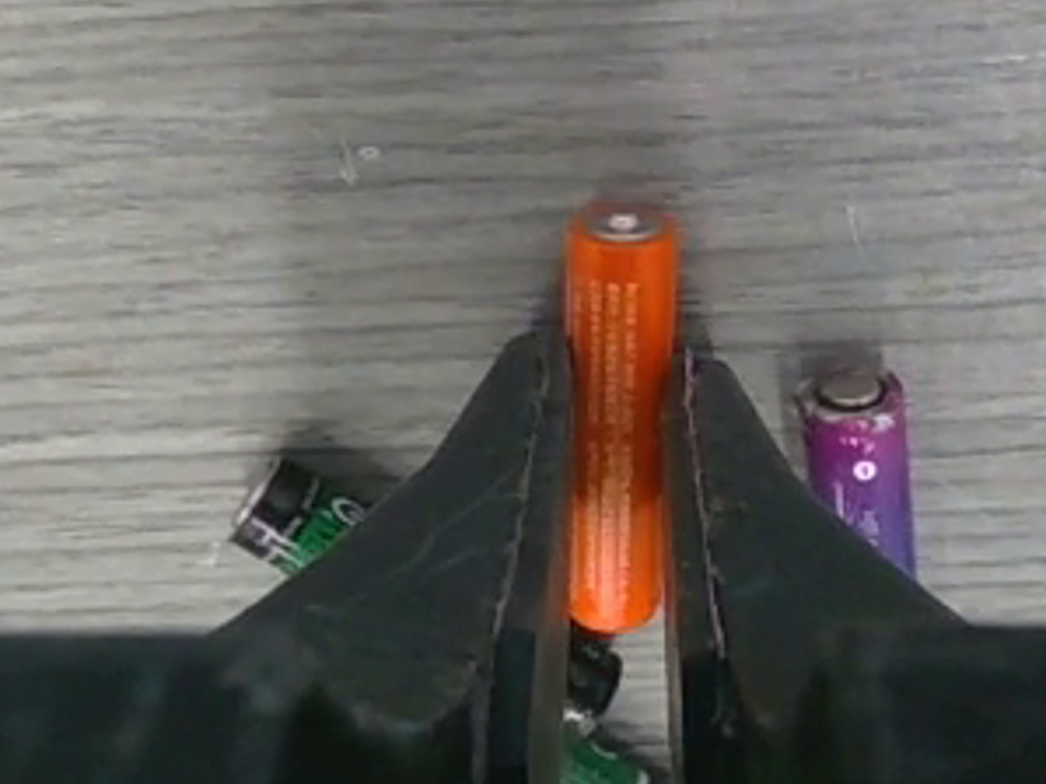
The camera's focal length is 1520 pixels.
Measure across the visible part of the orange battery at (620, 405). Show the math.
Physical size ≈ 4.3 cm
Edge pixels: (620, 204), (620, 631)
Size in pixels = 631 - 204 = 427 px
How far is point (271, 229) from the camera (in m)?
0.147
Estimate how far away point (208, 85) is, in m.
0.142
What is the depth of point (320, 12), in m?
0.139
